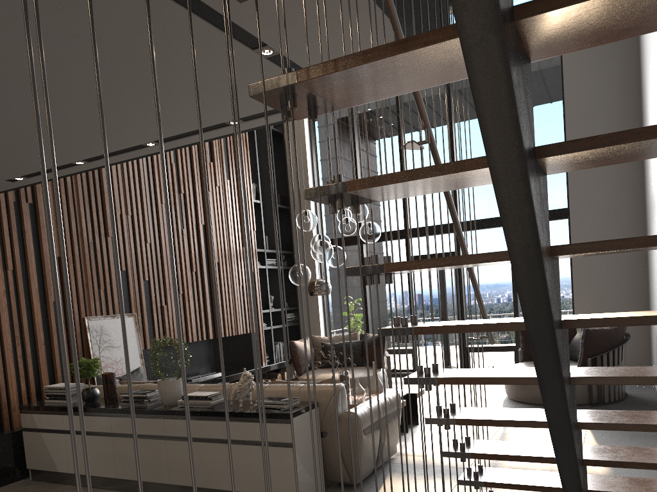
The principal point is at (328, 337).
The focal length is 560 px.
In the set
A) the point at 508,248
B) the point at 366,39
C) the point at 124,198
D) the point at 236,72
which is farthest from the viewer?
the point at 124,198

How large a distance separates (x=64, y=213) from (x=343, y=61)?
17.8ft

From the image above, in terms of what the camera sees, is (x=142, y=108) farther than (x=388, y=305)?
No

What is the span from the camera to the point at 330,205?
1687 mm

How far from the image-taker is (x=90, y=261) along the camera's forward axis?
243 inches

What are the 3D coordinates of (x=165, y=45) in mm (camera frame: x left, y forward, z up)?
(734, 2536, 1318)

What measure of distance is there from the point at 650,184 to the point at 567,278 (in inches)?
92.5

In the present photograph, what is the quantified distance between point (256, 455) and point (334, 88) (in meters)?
3.00

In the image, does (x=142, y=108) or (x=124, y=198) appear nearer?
(x=142, y=108)

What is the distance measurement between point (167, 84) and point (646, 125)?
6111 mm

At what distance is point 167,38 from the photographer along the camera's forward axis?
97.3 inches

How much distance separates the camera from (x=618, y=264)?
8.01 m

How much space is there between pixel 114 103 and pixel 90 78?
14.2 inches

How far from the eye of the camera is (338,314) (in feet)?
34.1

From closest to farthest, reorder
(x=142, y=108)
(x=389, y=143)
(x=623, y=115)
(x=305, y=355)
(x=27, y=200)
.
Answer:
(x=305, y=355), (x=142, y=108), (x=27, y=200), (x=623, y=115), (x=389, y=143)

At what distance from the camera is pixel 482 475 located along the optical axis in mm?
3005

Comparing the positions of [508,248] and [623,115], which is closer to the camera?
[508,248]

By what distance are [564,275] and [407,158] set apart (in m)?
3.22

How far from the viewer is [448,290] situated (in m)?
9.85

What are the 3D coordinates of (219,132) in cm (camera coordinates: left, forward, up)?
(75, 386, 141)

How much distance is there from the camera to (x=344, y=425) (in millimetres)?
4086

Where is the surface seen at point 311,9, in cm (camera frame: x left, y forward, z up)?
(7, 232, 135)

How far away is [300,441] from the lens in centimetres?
389
